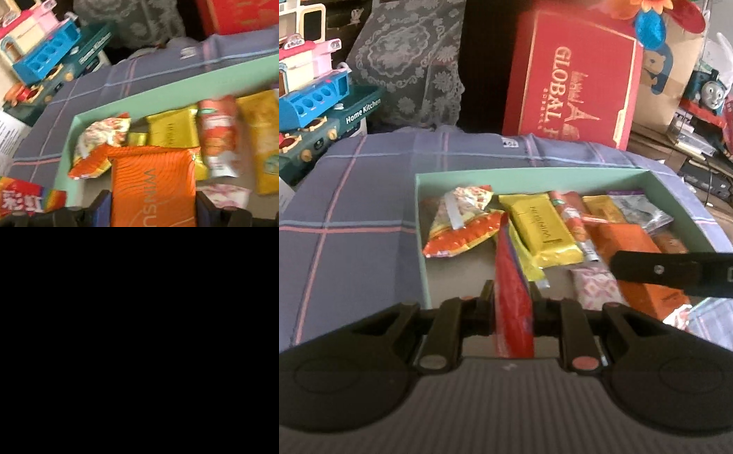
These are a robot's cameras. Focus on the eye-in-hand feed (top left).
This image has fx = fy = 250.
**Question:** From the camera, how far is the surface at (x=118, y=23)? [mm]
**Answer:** 1037

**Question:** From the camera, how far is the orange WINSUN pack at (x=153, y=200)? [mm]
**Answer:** 125

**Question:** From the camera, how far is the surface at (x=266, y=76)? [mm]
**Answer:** 300

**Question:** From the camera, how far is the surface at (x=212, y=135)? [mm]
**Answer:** 289

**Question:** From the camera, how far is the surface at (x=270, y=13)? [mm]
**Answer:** 482

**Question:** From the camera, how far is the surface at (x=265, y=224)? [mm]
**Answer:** 76

